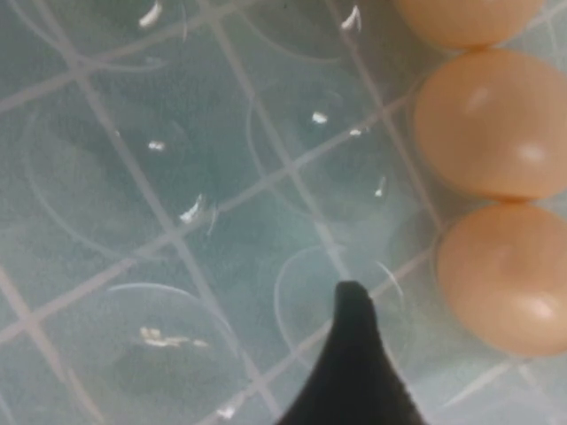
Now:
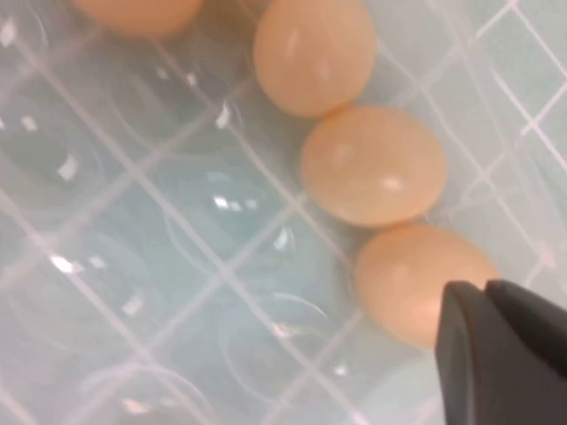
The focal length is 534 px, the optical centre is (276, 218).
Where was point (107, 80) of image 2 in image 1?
out of view
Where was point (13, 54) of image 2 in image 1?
out of view
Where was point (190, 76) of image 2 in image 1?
out of view
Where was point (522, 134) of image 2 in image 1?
out of view
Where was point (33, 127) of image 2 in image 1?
out of view
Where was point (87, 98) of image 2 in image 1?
out of view
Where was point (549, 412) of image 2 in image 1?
on the gripper
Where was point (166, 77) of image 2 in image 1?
out of view
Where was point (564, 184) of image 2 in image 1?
out of view
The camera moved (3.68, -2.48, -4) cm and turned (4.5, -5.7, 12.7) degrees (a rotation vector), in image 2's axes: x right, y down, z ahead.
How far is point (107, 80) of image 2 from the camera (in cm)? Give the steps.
In image 1: out of view, so can't triangulate
Depth ≈ 20.1 cm
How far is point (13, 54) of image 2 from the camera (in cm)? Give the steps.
In image 1: out of view, so can't triangulate
Depth ≈ 19.3 cm
